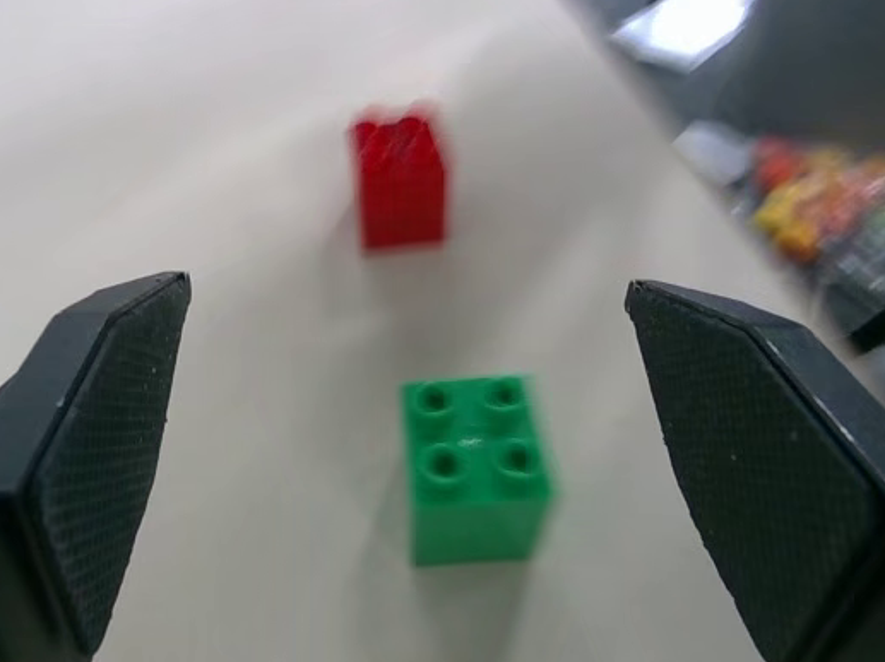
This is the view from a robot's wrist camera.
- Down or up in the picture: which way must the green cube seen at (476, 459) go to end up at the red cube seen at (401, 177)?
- Up
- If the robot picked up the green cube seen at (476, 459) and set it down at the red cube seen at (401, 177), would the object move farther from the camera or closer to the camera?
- Farther
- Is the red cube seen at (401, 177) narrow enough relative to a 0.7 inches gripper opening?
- No
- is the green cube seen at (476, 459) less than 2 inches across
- Yes
